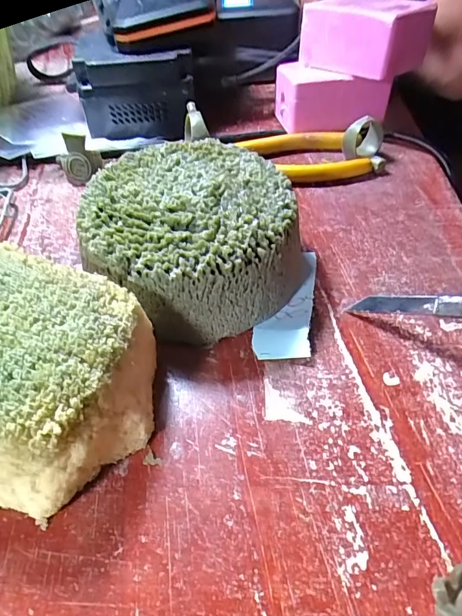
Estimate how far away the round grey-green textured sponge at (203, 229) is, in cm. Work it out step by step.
Opposite edges: (77, 237), (300, 237)
Physical size ~ 10.9 cm
Size in the image = 300 - 77 = 223 px
Focal length ~ 410 px
Depth = focal length * physical size / size in the image = 410 * 10.9 / 223 = 20.0 cm
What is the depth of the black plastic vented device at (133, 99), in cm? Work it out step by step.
Opposite edges: (78, 95), (194, 95)
Physical size ~ 7.9 cm
Size in the image = 194 - 78 = 116 px
Depth = focal length * physical size / size in the image = 410 * 7.9 / 116 = 27.9 cm
